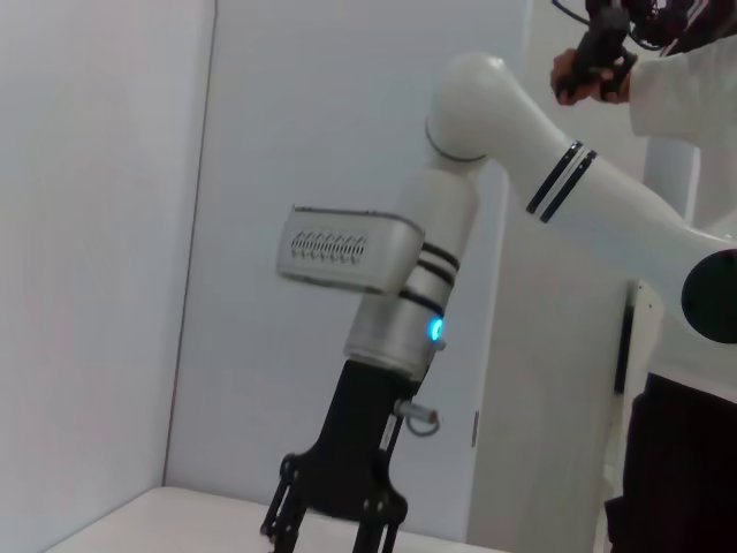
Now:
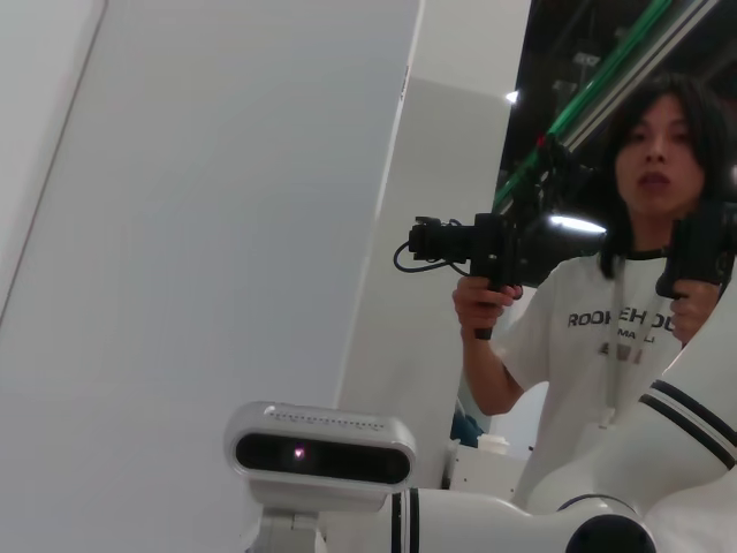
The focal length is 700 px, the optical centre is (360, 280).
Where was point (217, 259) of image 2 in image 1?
[372, 108]
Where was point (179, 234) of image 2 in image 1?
[334, 88]
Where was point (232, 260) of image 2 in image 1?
[386, 107]
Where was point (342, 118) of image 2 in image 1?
out of view
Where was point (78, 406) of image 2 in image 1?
[273, 255]
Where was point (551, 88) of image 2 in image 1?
out of view
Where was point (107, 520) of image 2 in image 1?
[312, 348]
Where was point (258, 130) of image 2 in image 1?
out of view
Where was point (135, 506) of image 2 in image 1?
[333, 335]
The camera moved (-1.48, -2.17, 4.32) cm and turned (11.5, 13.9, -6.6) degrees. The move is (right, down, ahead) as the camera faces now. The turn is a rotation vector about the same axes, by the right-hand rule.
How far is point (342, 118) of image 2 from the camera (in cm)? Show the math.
In image 1: out of view, so can't triangulate
Depth by eye ≈ 87.3 cm
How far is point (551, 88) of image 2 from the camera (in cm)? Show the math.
In image 1: out of view, so can't triangulate
Depth by eye ≈ 540.6 cm
